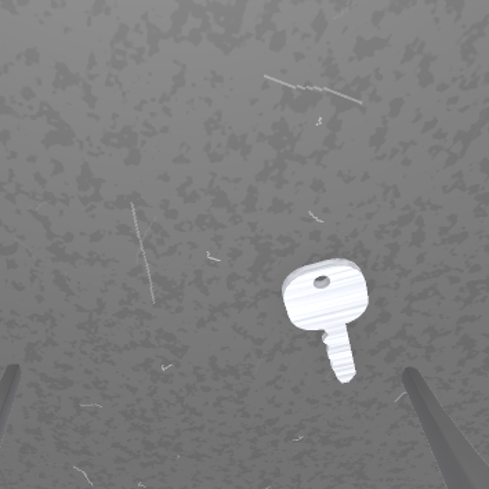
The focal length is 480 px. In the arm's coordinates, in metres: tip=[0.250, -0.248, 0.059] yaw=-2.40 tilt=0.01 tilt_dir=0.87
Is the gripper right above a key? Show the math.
Key: at (328, 305)
Where the gripper would land: (210, 338)
Gap right in the picture ≈ 0.028 m
Gap up in the picture ≈ 0.015 m
Picture right, in the arm's axes = (cos(yaw), sin(yaw)) = (cos(-2.40), sin(-2.40)) = (-0.737, -0.675)
Picture up, in the arm's axes = (-sin(yaw), cos(yaw)) = (0.675, -0.737)
Move = gap right · picture right + gap up · picture up = 0.028 · (-0.737, -0.675) + 0.015 · (0.675, -0.737) = (-0.011, -0.030) m
Target = tip + move = (0.250, -0.248) + (-0.011, -0.030) = (0.239, -0.278) m
Length of the move = √((-0.011)² + (-0.030)²) = 0.032 m
Lined up (within 0.02 m)? 0.032 ≥ 0.02, so no
